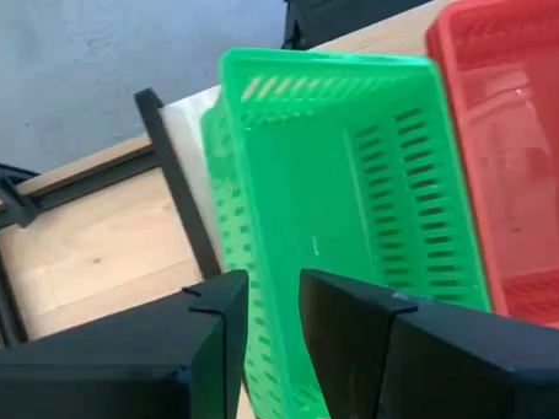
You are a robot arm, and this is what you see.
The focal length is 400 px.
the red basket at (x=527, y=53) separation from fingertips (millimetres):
247
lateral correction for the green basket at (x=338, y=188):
right
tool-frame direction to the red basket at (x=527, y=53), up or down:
up
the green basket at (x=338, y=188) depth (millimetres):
234
